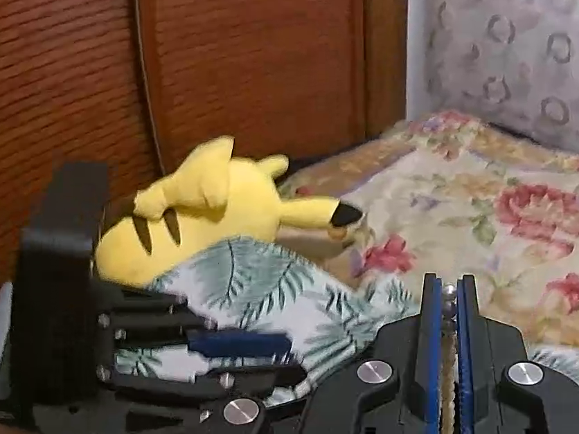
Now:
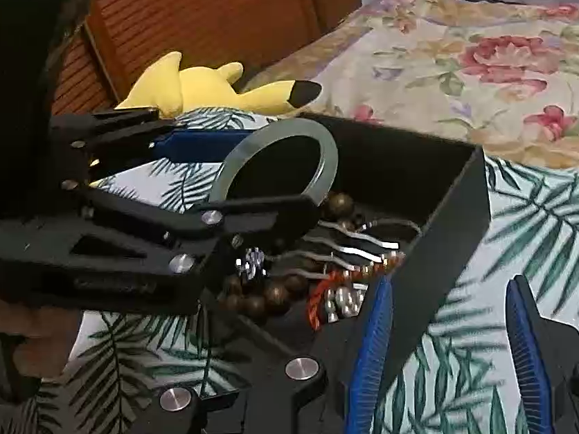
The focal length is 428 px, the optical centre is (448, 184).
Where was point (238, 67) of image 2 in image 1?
[283, 161]
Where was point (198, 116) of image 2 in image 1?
[254, 250]
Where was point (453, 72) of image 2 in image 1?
[487, 217]
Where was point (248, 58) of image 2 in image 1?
[292, 148]
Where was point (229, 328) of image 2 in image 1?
out of view
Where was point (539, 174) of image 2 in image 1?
hidden
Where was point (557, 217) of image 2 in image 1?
out of view
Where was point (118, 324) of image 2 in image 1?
out of view
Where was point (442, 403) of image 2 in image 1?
out of view
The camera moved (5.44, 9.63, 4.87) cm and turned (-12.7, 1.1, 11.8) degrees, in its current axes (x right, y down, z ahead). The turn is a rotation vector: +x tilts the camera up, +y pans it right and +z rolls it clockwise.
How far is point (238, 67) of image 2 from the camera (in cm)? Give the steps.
In image 1: (283, 161)
Lens distortion: too large to triangulate
Depth ≈ 86.7 cm
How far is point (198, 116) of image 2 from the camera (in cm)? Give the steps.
In image 1: (254, 250)
Lens distortion: too large to triangulate
Depth ≈ 41.4 cm
